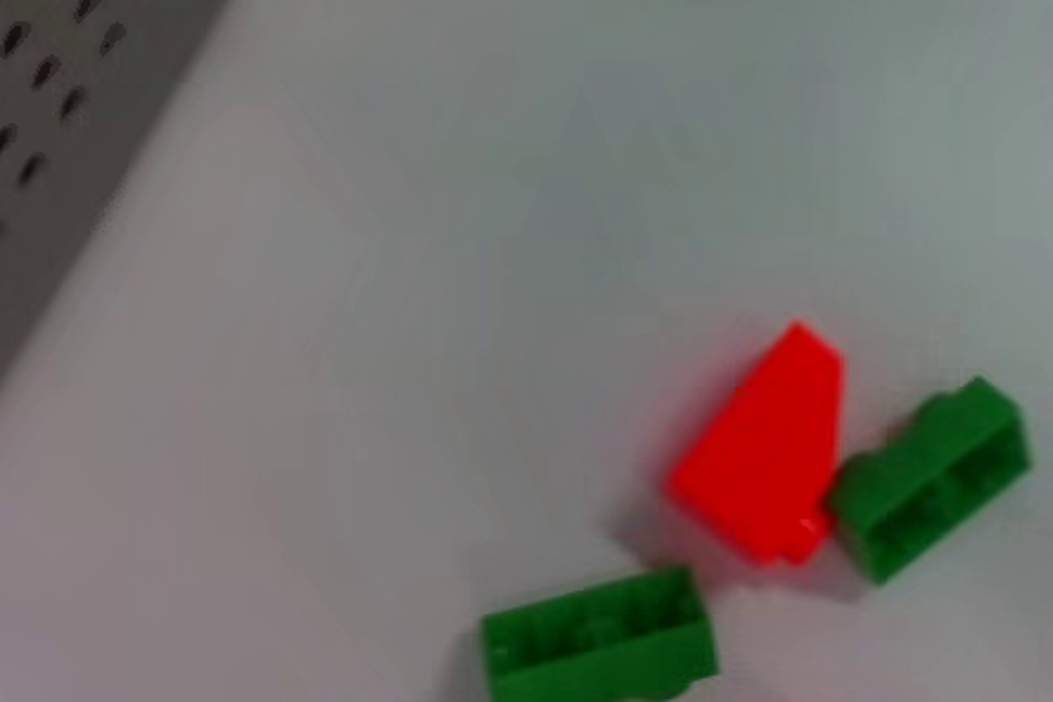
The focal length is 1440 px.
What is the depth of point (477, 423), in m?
0.220
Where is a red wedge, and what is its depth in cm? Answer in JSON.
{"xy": [764, 447], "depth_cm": 20.9}
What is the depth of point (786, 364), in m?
0.213
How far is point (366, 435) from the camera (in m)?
0.217
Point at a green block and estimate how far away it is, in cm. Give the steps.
Position in the image: (930, 477)
Edges: (842, 539), (1015, 406)
Span in the image = √((1015 - 842)² + (539 - 406)²) = 218 px
Actual span ≈ 3.2 cm
Depth = focal length · actual span / span in the image = 1440 · 3.2 / 218 = 21.1 cm
